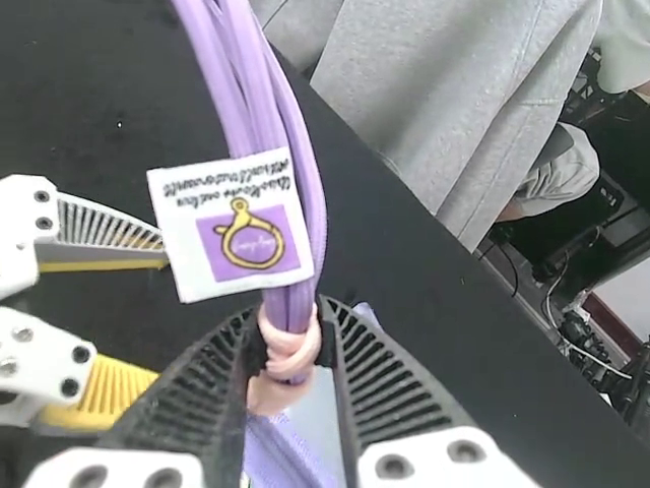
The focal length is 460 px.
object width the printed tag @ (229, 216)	30 millimetres
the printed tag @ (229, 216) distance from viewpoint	99 millimetres
